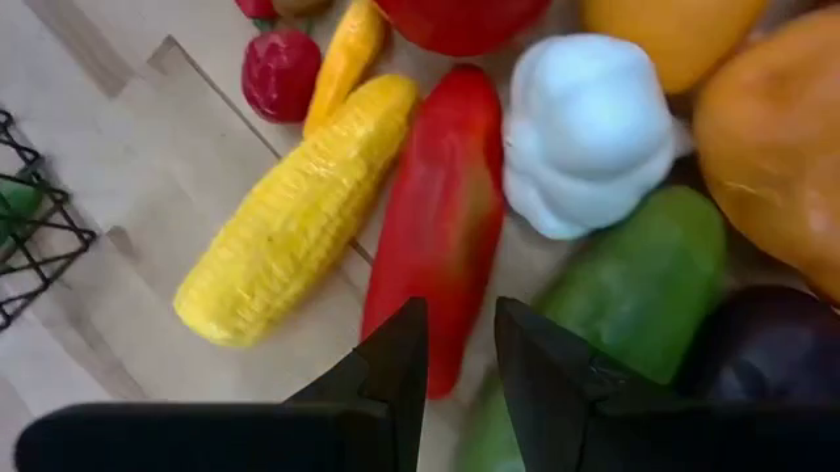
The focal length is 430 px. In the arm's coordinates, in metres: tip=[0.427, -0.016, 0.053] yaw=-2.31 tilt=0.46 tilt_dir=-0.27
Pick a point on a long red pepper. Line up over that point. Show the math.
Long red pepper: pixel (440, 224)
Going straight down, the gripper lands at: (476, 302)
Offset right in the picture ≈ -0.012 m
Offset up in the picture ≈ 0.026 m
Picture right, in the arm's axes = (cos(yaw), sin(yaw)) = (cos(-2.31), sin(-2.31)) = (-0.674, -0.739)
Picture up, in the arm's axes = (-sin(yaw), cos(yaw)) = (0.739, -0.674)
Move = offset right × picture right + offset up × picture up = -0.012 × (-0.674, -0.739) + 0.026 × (0.739, -0.674) = (0.027, -0.009) m
Target = tip + move = (0.427, -0.016) + (0.027, -0.009) = (0.454, -0.025) m
Length of the move = √(0.027² + (-0.009)²) = 0.028 m
Lined up already (within 0.02 m)? 0.028 ≥ 0.02, so no
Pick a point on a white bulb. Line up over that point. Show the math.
White bulb: pixel (586, 131)
Going straight down, the gripper lands at: (476, 302)
Offset right in the picture ≈ 0.031 m
Offset up in the picture ≈ 0.047 m
Picture right, in the arm's axes = (cos(yaw), sin(yaw)) = (cos(-2.31), sin(-2.31)) = (-0.674, -0.739)
Picture up, in the arm's axes = (-sin(yaw), cos(yaw)) = (0.739, -0.674)
Move = offset right × picture right + offset up × picture up = 0.031 × (-0.674, -0.739) + 0.047 × (0.739, -0.674) = (0.014, -0.055) m
Target = tip + move = (0.427, -0.016) + (0.014, -0.055) = (0.441, -0.071) m
Length of the move = √(0.014² + (-0.055)²) = 0.057 m
Lined up already (within 0.02 m)? 0.057 ≥ 0.02, so no
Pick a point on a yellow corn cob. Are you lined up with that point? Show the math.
Yellow corn cob: pixel (295, 215)
Going straight down, the gripper lands at: (476, 302)
Offset right in the picture ≈ -0.061 m
Offset up in the picture ≈ 0.030 m
Picture right, in the arm's axes = (cos(yaw), sin(yaw)) = (cos(-2.31), sin(-2.31)) = (-0.674, -0.739)
Picture up, in the arm's axes = (-sin(yaw), cos(yaw)) = (0.739, -0.674)
Move = offset right × picture right + offset up × picture up = -0.061 × (-0.674, -0.739) + 0.030 × (0.739, -0.674) = (0.063, 0.025) m
Target = tip + move = (0.427, -0.016) + (0.063, 0.025) = (0.490, 0.009) m
Length of the move = √(0.063² + 0.025²) = 0.068 m
Lined up (within 0.02 m)? 0.068 ≥ 0.02, so no
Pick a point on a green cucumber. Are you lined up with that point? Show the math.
Green cucumber: pixel (630, 295)
Going straight down, the gripper lands at: (476, 302)
Offset right in the picture ≈ 0.045 m
Offset up in the picture ≈ 0.004 m
Picture right, in the arm's axes = (cos(yaw), sin(yaw)) = (cos(-2.31), sin(-2.31)) = (-0.674, -0.739)
Picture up, in the arm's axes = (-sin(yaw), cos(yaw)) = (0.739, -0.674)
Move = offset right × picture right + offset up × picture up = 0.045 × (-0.674, -0.739) + 0.004 × (0.739, -0.674) = (-0.027, -0.036) m
Target = tip + move = (0.427, -0.016) + (-0.027, -0.036) = (0.400, -0.052) m
Length of the move = √((-0.027)² + (-0.036)²) = 0.045 m
Lined up (within 0.02 m)? 0.045 ≥ 0.02, so no
